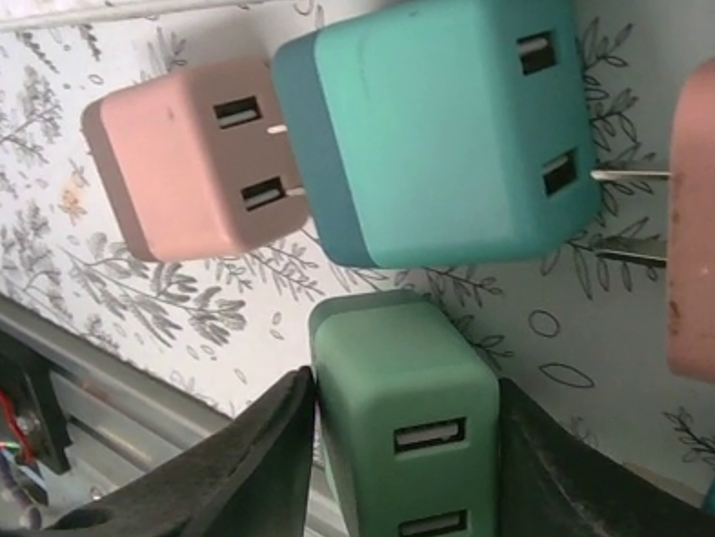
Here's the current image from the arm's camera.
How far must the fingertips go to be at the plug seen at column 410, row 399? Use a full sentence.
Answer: The gap from the gripper tips to the plug seen at column 410, row 399 is around 30 mm.
